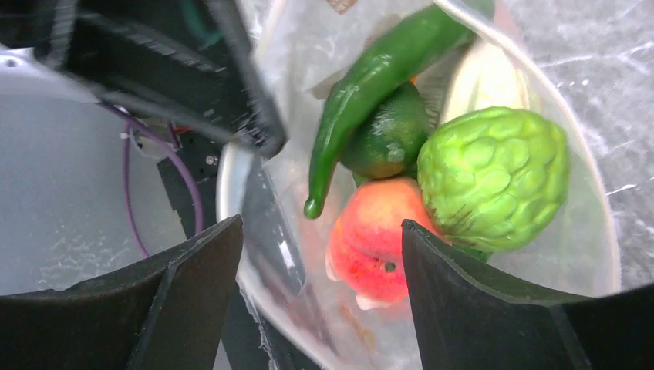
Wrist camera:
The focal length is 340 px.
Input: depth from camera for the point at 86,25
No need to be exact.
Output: About 11 centimeters
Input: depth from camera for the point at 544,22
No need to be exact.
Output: About 32 centimeters
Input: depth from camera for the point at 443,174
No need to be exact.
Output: About 16 centimeters
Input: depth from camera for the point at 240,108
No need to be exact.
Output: About 13 centimeters
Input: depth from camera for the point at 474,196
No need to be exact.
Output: About 16 centimeters
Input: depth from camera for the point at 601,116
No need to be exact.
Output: About 30 centimeters
